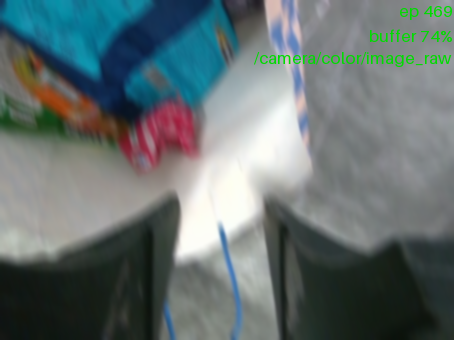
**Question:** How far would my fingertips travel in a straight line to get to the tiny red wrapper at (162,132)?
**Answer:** The fingertips are 5.8in from the tiny red wrapper at (162,132).

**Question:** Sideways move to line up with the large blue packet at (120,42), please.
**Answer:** About 3.8in left.

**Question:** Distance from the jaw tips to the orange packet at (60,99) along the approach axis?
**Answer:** Around 5.1in forward.

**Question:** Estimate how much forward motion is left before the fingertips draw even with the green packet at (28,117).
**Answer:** About 4.5in along the axis.

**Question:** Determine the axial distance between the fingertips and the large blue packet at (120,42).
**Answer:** Looks like 6.4in.

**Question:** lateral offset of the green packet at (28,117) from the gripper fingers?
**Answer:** Roughly 7.3in left.

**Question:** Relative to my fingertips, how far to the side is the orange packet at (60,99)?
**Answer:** It comes to 6.2in left.

